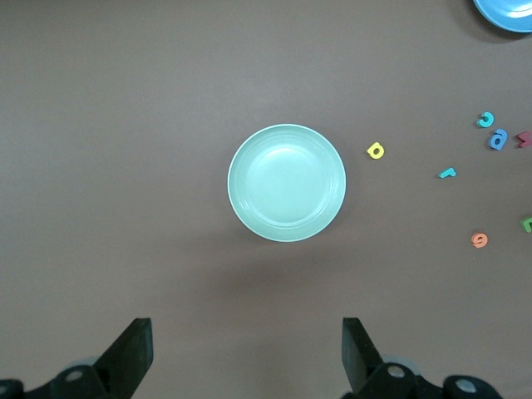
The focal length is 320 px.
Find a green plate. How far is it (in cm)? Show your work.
Position in the image: (287, 172)
Edge pixels: (228, 182), (345, 182)
Span in pixels = 345 - 228 = 117 px
Real span ≈ 19.6 cm
Distance from the camera = focal length * real span / span in pixels = 320 * 19.6 / 117 = 53.6 cm
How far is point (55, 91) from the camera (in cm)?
53.3
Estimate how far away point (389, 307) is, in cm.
60.1
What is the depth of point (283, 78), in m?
0.536
